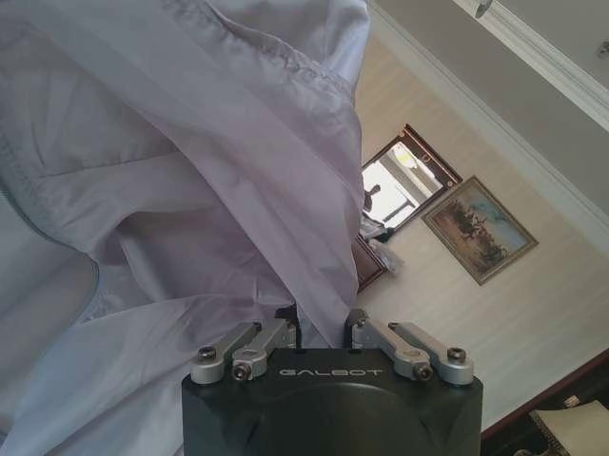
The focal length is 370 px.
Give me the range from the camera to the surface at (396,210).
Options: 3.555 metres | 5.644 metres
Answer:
3.555 metres
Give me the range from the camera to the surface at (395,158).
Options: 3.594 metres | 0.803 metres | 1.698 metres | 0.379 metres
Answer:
3.594 metres
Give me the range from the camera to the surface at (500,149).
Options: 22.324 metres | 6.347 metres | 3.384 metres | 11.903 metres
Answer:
3.384 metres
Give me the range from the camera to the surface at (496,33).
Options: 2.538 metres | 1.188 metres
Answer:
2.538 metres
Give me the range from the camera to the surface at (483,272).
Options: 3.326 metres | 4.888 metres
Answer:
3.326 metres
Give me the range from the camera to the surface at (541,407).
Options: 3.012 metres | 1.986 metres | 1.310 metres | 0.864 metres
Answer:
3.012 metres
